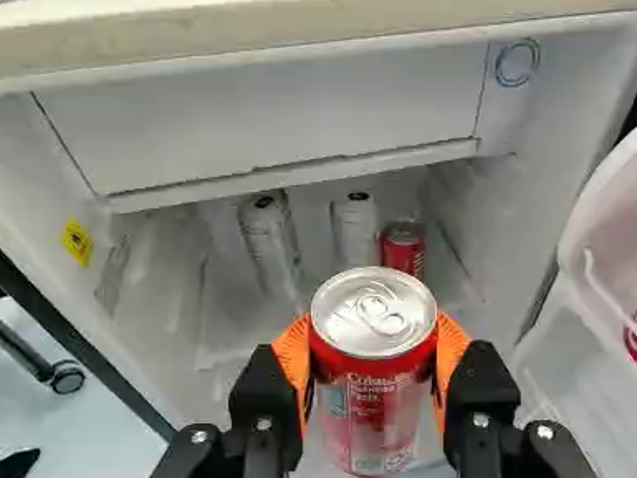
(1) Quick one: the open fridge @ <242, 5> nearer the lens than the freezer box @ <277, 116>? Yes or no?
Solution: yes
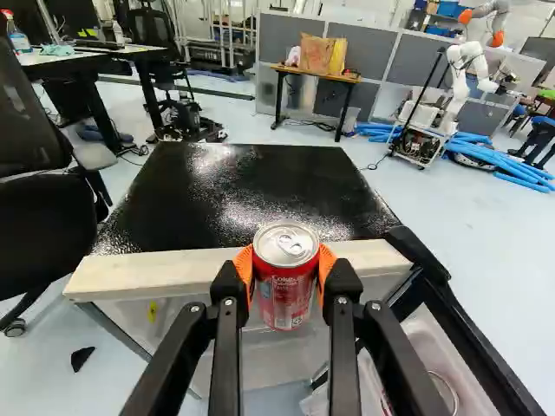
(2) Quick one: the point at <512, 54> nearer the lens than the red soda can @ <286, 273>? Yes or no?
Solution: no
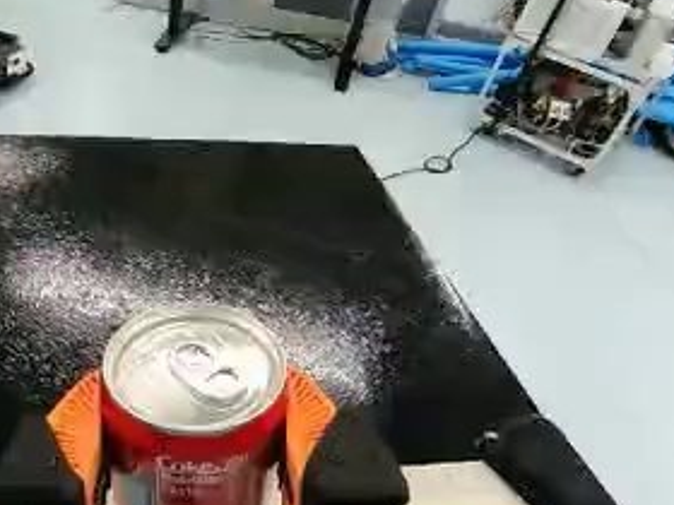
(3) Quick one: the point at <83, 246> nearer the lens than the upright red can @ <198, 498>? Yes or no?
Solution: no
